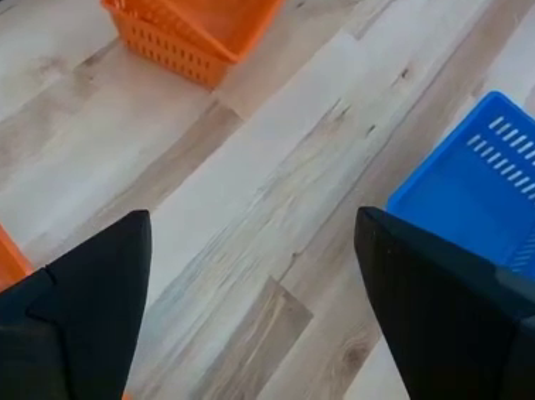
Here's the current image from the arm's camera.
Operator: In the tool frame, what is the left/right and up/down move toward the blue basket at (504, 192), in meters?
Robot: Right: 0.234 meters, then down: 0.108 meters.
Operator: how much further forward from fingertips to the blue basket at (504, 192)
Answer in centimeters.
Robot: 25.0 centimeters.
